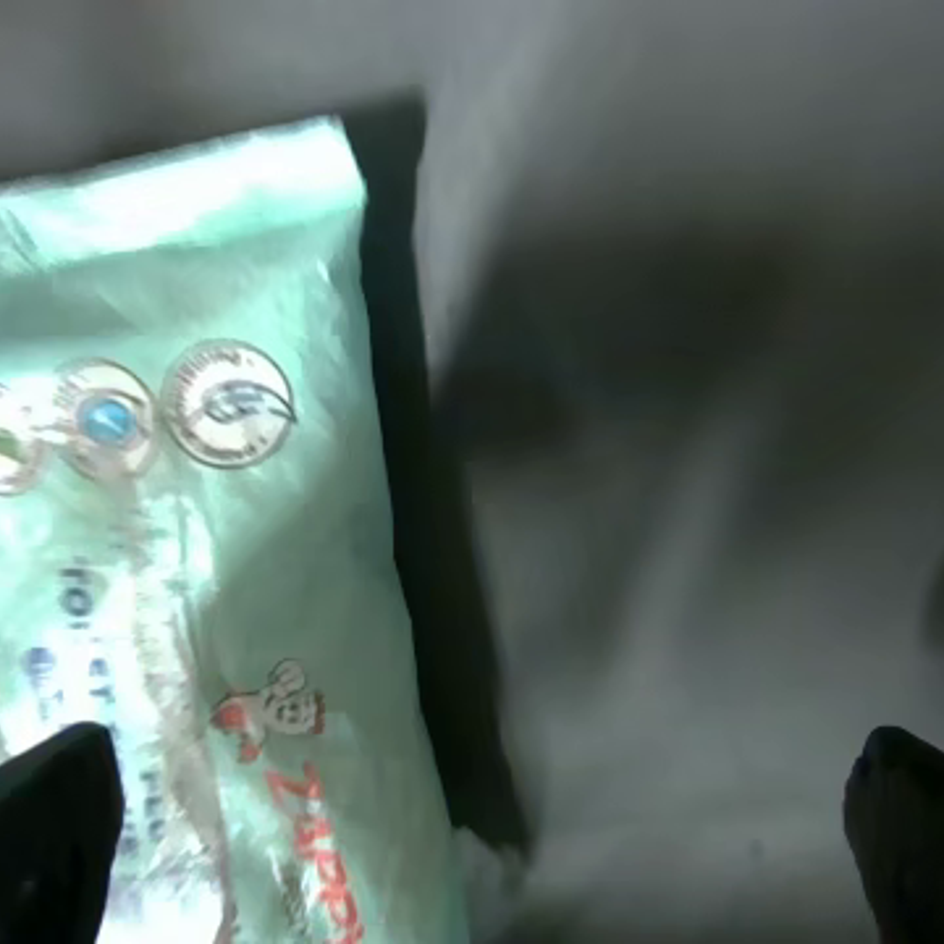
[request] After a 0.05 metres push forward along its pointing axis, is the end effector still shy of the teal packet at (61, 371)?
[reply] No
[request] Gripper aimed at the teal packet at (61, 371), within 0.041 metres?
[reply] No
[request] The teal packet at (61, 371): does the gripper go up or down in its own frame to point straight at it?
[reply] Up
